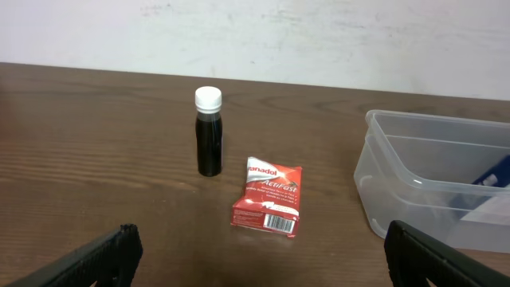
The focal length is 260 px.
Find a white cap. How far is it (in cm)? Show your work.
Location: (208, 94)
Edge pixels: (208, 86), (208, 113)
Size in the image = 113 − 86 = 27 px
Physical size ≈ 3.1 cm
Depth = focal length × physical size / size in the image = 260 × 3.1 / 27 = 29.9 cm
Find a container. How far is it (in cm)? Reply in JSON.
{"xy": [429, 152], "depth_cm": 35.0}
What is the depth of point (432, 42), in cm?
54.2
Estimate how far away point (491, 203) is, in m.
0.23
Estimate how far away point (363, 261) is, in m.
0.27
